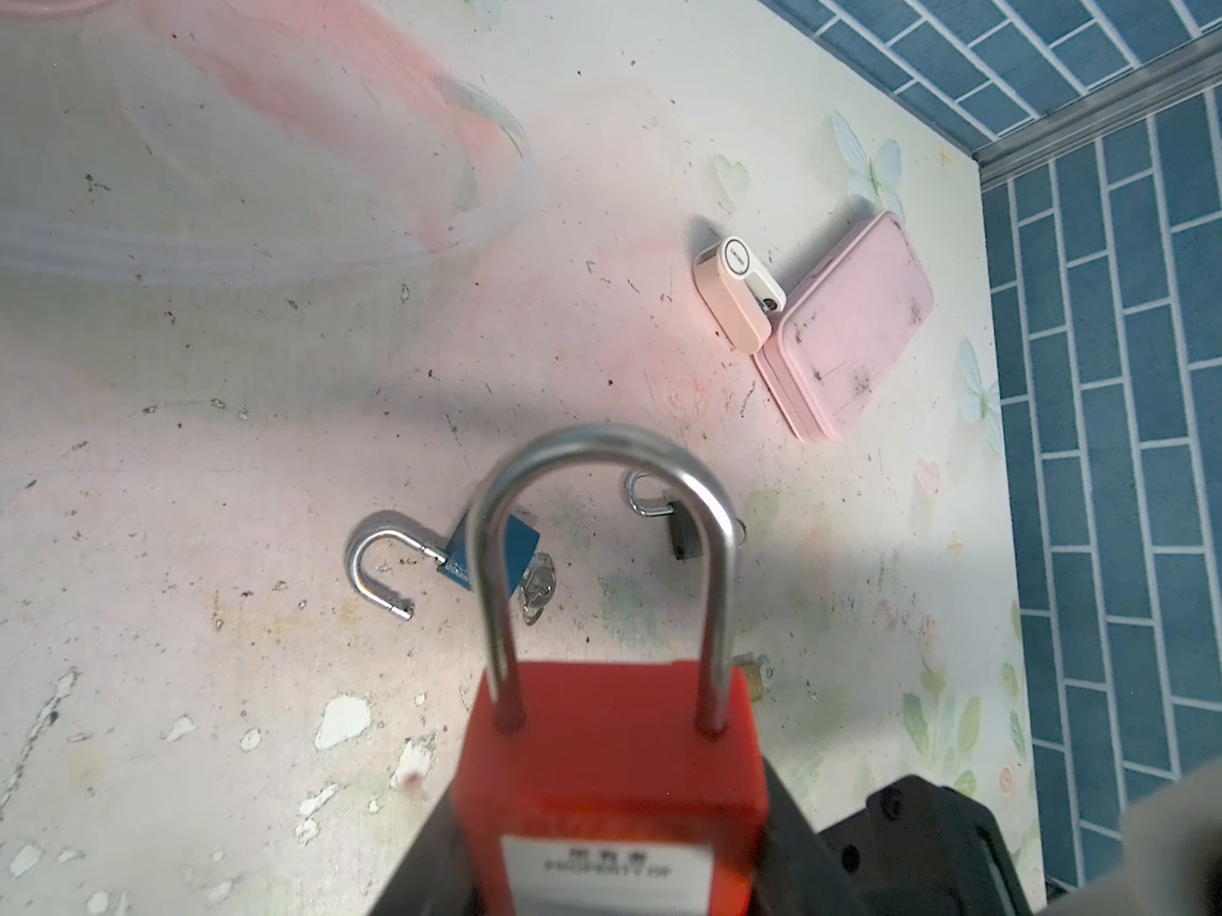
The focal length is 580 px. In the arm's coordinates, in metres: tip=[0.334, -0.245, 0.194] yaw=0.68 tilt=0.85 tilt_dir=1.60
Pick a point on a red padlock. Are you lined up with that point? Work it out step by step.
Red padlock: at (607, 767)
Spot straight below the gripper: (600, 783)
Gap right in the picture ≈ -0.012 m
Gap up in the picture ≈ 0.010 m
Picture right, in the arm's axes = (cos(yaw), sin(yaw)) = (cos(0.68), sin(0.68)) = (0.778, 0.629)
Picture up, in the arm's axes = (-sin(yaw), cos(yaw)) = (-0.629, 0.778)
Move = gap right × picture right + gap up × picture up = -0.012 × (0.778, 0.629) + 0.010 × (-0.629, 0.778) = (-0.016, 0.000) m
Target = tip + move = (0.334, -0.245) + (-0.016, 0.000) = (0.318, -0.245) m
Length of the move = √((-0.016)² + 0.000²) = 0.016 m
Lined up (within 0.02 m)? 0.016 < 0.02, so yes
